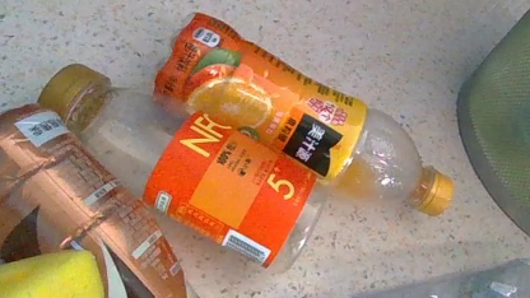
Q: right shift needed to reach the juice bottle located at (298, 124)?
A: No.
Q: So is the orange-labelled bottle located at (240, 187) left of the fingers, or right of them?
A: Left.
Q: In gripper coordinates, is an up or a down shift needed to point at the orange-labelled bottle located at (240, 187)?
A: Down.
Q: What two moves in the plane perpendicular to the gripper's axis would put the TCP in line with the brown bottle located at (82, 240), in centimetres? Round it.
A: Left: 11cm; down: 7cm.
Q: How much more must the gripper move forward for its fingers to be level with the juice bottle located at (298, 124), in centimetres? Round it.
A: 19cm.
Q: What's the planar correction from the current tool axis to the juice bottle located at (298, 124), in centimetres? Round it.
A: Left: 3cm; down: 8cm.
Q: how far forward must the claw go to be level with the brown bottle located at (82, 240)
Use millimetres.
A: 87mm.
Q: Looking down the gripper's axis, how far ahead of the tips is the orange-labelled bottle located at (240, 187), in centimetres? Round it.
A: 13cm.
